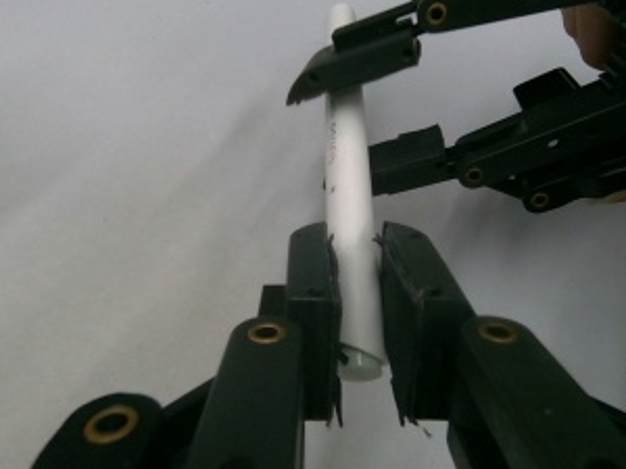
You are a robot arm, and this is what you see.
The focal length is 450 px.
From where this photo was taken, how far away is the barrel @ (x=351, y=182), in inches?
4.1 inches

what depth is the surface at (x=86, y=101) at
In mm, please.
218 millimetres

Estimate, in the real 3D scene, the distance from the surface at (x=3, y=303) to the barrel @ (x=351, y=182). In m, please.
0.136 metres

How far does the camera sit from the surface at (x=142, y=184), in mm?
194 millimetres

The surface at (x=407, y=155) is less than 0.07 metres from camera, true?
nope

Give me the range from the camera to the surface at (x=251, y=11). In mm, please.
272 millimetres

